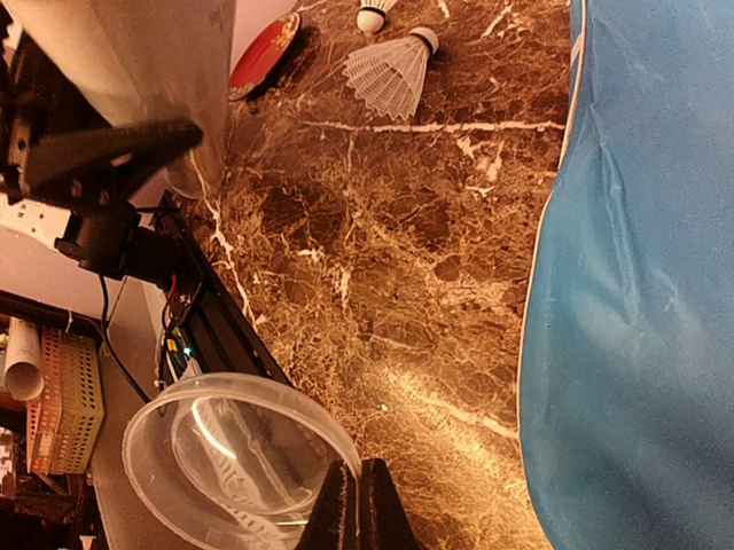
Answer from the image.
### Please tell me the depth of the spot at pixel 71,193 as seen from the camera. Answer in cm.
13.5

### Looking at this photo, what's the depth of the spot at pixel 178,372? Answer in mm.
392

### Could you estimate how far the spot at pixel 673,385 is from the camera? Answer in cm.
11.7

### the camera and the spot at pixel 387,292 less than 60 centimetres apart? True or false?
True

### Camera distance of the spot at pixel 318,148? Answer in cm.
34.1

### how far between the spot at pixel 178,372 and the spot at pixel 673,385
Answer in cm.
42.7

